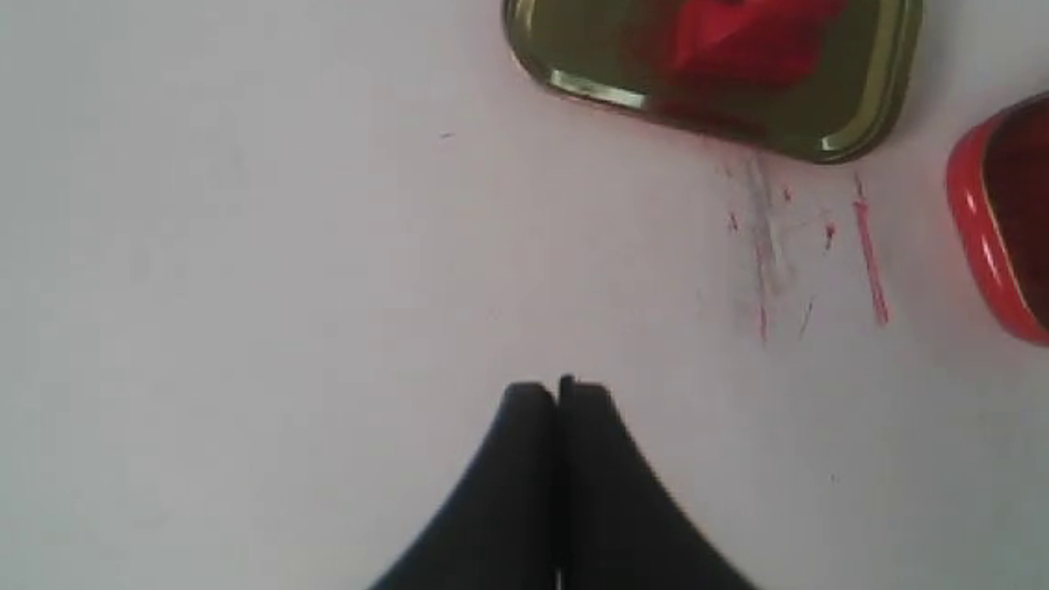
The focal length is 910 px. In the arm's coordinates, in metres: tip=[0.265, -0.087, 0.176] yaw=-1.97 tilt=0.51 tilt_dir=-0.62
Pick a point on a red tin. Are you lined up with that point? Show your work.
Red tin: at (1042, 179)
Where the gripper would land: (483, 386)
Error right in the picture ≈ 0.183 m
Error up in the picture ≈ 0.066 m
Picture right, in the arm's axes = (cos(yaw), sin(yaw)) = (cos(-1.97), sin(-1.97)) = (-0.389, -0.921)
Picture up, in the arm's axes = (-sin(yaw), cos(yaw)) = (0.921, -0.389)
Move = error right × picture right + error up × picture up = 0.183 × (-0.389, -0.921) + 0.066 × (0.921, -0.389) = (-0.010, -0.194) m
New position = tip + move = (0.265, -0.087) + (-0.010, -0.194) = (0.255, -0.281) m
Distance to move = √((-0.010)² + (-0.194)²) = 0.194 m
Lined up (within 0.02 m)? 0.194 ≥ 0.02, so no
